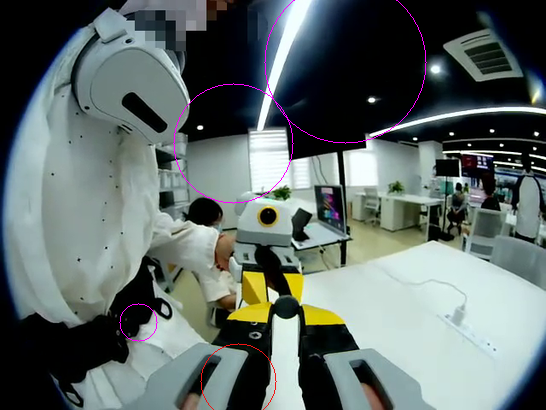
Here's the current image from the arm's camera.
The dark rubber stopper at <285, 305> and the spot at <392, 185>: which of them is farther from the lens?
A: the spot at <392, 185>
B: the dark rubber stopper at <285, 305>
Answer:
A
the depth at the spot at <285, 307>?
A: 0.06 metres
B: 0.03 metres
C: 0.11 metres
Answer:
C
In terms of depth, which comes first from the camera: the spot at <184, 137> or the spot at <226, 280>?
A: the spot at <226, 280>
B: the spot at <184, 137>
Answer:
A
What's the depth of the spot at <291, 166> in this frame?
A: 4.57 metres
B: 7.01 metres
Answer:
A
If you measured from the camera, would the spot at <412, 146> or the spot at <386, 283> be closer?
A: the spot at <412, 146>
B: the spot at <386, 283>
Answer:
B
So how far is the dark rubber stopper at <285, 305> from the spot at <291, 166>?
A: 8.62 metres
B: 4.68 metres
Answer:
B
